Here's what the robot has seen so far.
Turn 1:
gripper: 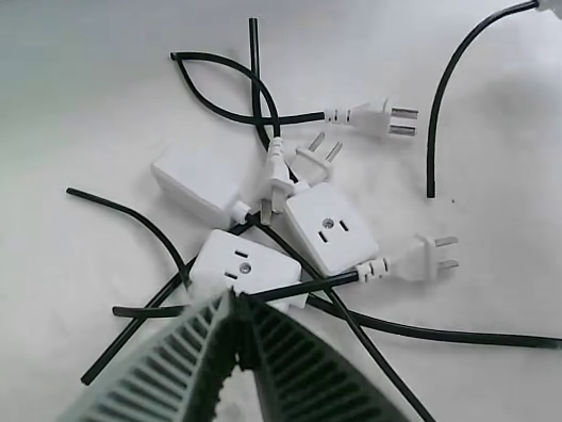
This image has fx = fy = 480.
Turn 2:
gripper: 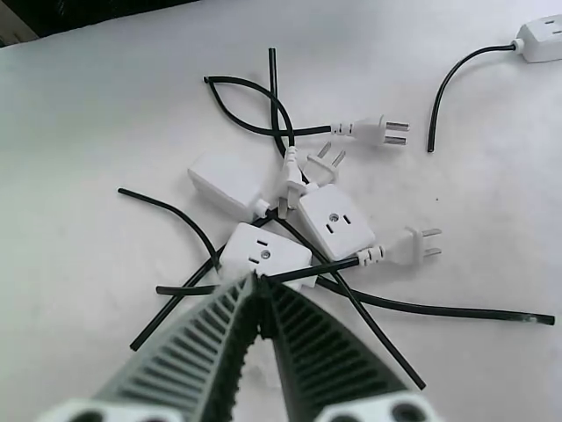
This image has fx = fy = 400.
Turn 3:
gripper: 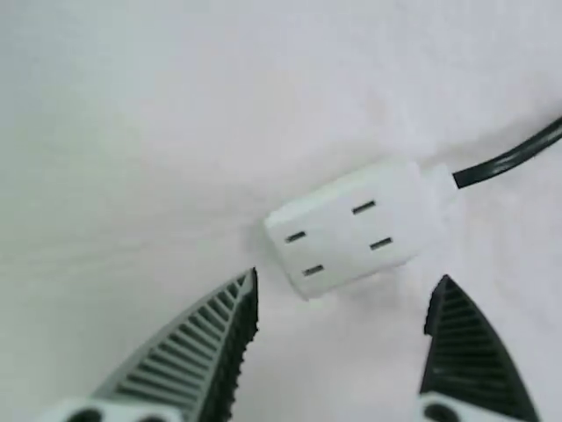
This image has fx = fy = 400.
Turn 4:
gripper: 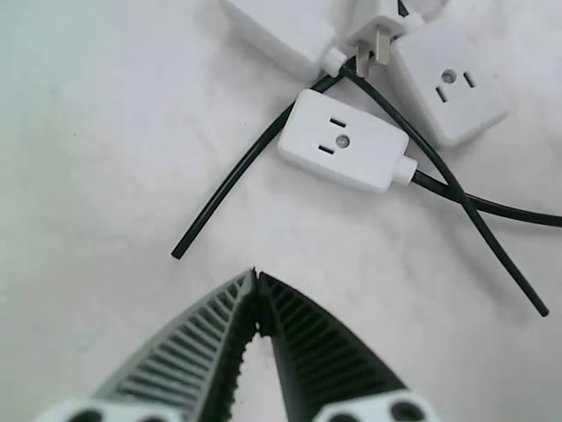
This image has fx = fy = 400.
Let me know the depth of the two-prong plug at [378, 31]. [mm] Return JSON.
{"result_mm": 150}
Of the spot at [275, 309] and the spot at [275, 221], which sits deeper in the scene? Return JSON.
{"result": "spot at [275, 221]"}
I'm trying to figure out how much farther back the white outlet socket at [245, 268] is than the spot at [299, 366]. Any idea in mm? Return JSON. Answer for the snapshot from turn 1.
{"result_mm": 109}
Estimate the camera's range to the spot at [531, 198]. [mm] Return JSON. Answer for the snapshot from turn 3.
{"result_mm": 137}
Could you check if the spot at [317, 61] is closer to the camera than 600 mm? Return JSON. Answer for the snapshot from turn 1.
{"result": true}
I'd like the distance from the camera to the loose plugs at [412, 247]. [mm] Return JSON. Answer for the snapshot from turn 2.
{"result_mm": 222}
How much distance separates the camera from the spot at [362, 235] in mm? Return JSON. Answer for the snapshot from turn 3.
{"result_mm": 124}
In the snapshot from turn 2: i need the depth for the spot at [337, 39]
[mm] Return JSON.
{"result_mm": 289}
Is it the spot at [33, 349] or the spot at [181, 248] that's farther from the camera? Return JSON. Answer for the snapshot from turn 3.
{"result": "spot at [33, 349]"}
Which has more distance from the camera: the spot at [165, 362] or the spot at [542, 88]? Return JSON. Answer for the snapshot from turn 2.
{"result": "spot at [542, 88]"}
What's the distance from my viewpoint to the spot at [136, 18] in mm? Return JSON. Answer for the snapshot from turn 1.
{"result_mm": 292}
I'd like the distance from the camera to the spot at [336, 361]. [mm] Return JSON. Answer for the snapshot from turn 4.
{"result_mm": 95}
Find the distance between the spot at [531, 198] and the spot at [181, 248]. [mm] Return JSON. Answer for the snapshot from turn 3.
{"result_mm": 127}
